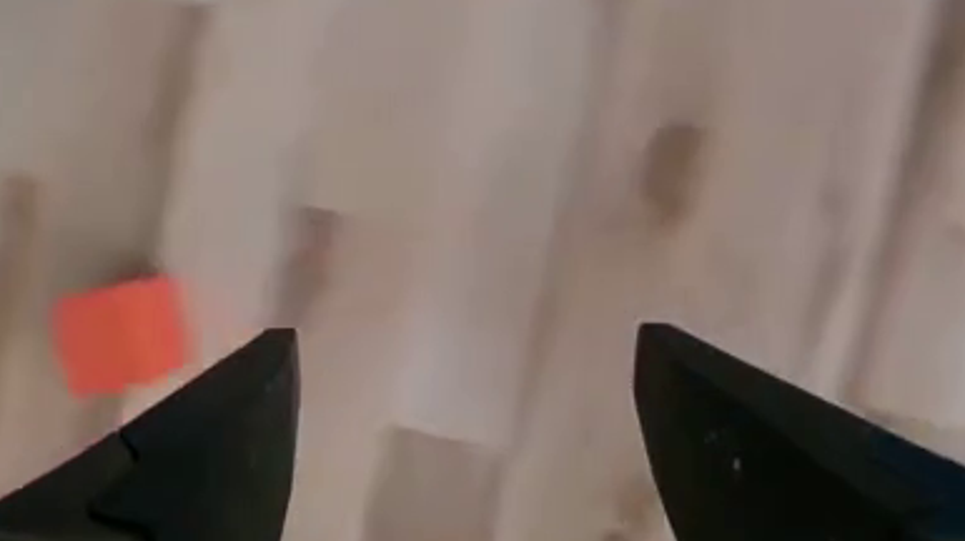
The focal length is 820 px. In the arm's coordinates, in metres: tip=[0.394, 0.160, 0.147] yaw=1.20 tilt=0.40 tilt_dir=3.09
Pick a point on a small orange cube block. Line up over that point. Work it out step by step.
Small orange cube block: pixel (124, 346)
Where the gripper would land: (497, 287)
Error right in the picture: about -0.109 m
Error up in the picture: about -0.017 m
Picture right, in the arm's axes = (cos(yaw), sin(yaw)) = (cos(1.20), sin(1.20)) = (0.362, 0.932)
Picture up, in the arm's axes = (-sin(yaw), cos(yaw)) = (-0.932, 0.362)
Move = error right * picture right + error up * picture up = -0.109 * (0.362, 0.932) + (-0.017) * (-0.932, 0.362) = (-0.024, -0.108) m
New position = tip + move = (0.394, 0.160) + (-0.024, -0.108) = (0.370, 0.052) m
Distance to move = sqrt((-0.024)^2 + (-0.108)^2) = 0.111 m
Lined up already (within 0.02 m)? 0.111 >= 0.02, so no
